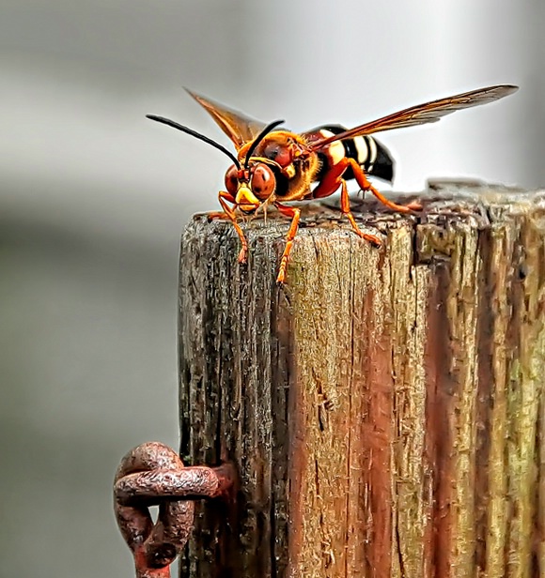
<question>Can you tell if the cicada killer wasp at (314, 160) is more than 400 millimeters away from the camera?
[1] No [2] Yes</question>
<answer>[1]</answer>
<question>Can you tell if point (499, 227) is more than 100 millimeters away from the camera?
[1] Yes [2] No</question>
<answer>[1]</answer>
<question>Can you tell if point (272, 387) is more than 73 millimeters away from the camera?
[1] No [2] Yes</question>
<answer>[2]</answer>
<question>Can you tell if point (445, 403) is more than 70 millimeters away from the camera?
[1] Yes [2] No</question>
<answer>[1]</answer>
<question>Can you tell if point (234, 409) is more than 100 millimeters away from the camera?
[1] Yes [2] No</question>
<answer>[1]</answer>
